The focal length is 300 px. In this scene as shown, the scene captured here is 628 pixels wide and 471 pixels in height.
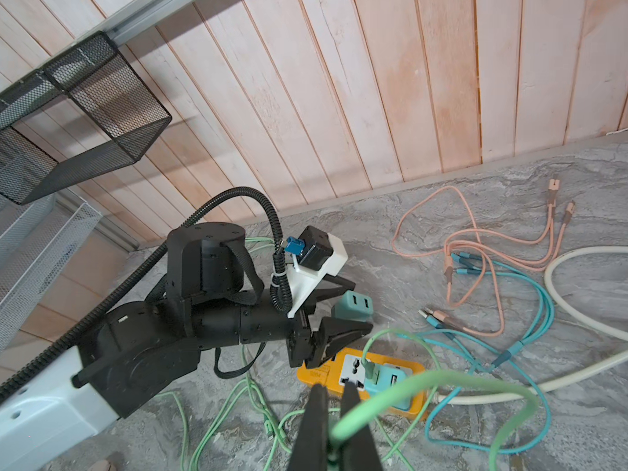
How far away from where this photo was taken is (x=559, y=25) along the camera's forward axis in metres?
0.34

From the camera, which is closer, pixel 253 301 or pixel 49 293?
pixel 253 301

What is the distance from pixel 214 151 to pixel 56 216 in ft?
1.30

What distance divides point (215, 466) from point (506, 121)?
24.39 inches

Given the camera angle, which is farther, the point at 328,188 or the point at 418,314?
the point at 328,188

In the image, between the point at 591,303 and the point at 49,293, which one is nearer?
the point at 591,303

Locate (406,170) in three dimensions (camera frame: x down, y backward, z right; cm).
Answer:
(-11.4, -54.3, 17.4)

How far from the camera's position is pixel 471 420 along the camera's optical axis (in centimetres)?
30.1

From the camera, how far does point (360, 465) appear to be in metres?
0.06

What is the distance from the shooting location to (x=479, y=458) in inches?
11.10

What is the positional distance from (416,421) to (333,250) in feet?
0.66

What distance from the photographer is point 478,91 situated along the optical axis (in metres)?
0.41

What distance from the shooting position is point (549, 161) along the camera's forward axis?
0.43 metres

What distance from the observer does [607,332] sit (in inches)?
10.39

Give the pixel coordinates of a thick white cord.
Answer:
(617,333)

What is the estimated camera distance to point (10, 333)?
0.58m

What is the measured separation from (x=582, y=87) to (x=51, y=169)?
3.114ft

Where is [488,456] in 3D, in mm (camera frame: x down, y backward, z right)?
(202, -279, 172)

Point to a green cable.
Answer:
(433, 378)
